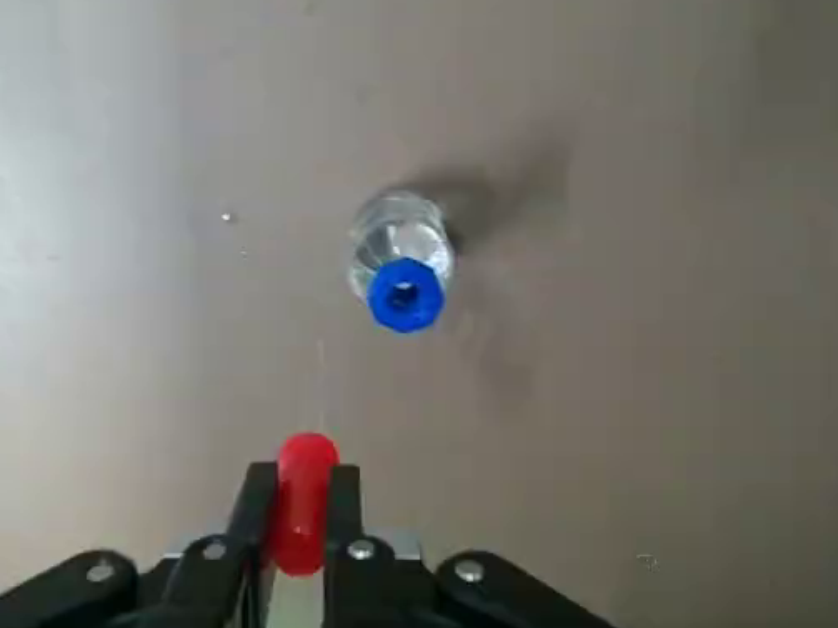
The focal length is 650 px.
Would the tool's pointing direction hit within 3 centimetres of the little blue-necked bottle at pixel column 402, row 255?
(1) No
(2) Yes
1
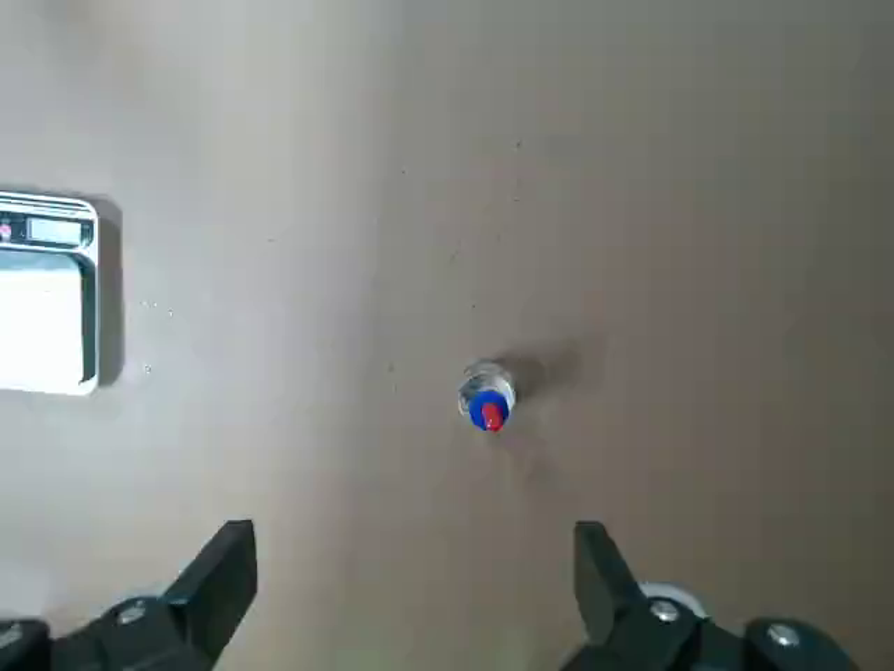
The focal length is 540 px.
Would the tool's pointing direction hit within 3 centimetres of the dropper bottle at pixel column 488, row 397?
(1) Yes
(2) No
2
